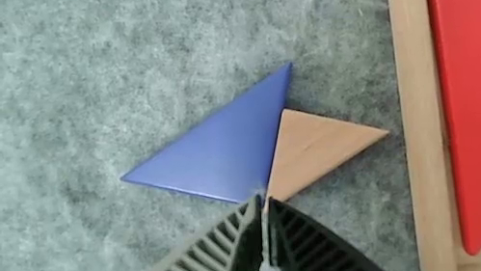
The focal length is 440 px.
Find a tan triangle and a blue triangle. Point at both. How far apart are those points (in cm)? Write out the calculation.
Tan triangle: pixel (313, 145), depth ≈ 12.6 cm
Blue triangle: pixel (217, 153), depth ≈ 12.8 cm
Gap across the image ≈ 2.8 cm
Depth gap = 12.8 - 12.6 = 0.2 cm
Total distance = √(gap across the image² + depth gap²) = √(2.8² + 0.2²) = 2.8 cm
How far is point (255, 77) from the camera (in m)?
0.13
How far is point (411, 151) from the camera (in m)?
0.13
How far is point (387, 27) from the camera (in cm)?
13.0
